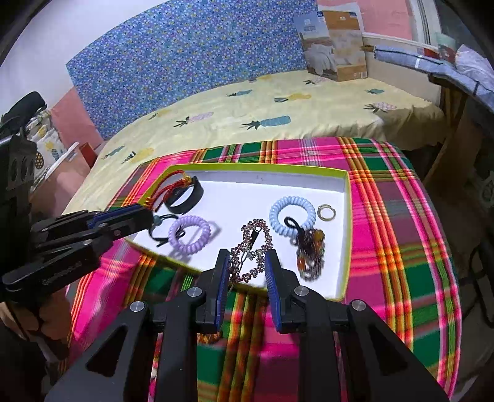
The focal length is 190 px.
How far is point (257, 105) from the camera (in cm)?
75.6
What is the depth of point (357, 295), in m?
0.14
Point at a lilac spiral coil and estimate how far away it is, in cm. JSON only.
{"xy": [187, 221], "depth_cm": 23.4}
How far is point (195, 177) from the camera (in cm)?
28.1
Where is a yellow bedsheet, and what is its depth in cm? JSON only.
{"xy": [294, 104], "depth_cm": 68.2}
